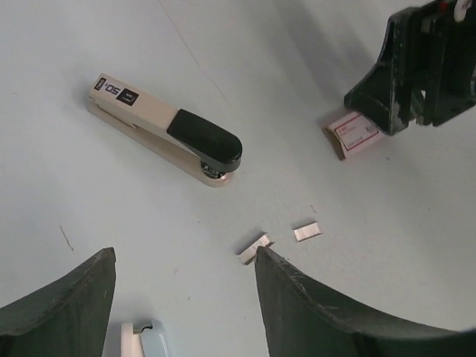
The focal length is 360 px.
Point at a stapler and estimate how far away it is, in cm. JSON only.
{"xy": [200, 148], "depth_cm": 28.1}
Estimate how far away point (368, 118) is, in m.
0.341
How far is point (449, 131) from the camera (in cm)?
38.9
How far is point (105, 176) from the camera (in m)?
0.326
